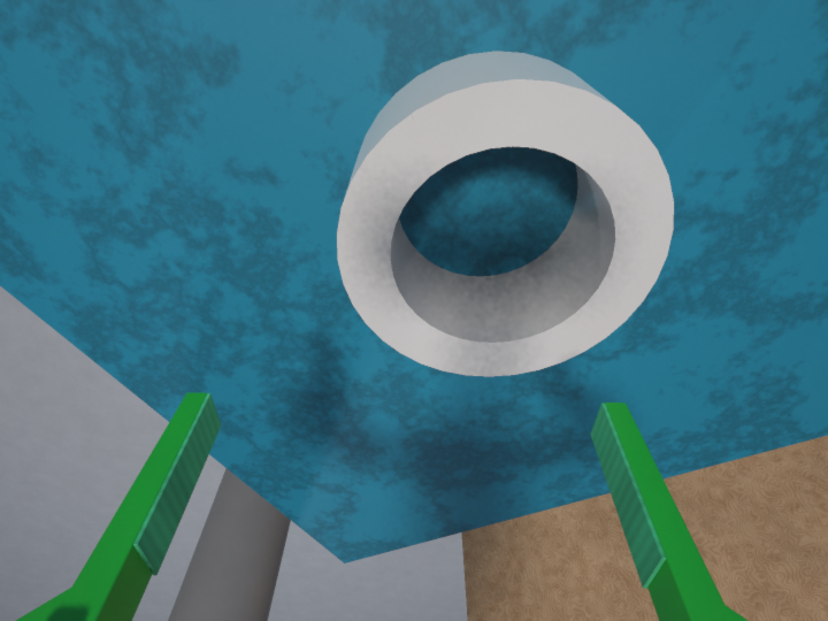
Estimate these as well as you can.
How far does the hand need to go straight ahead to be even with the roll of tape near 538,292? approximately 3.0 inches
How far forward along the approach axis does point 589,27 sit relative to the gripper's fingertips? approximately 4.0 inches
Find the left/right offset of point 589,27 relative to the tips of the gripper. right: 2.4 inches
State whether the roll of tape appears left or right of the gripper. right
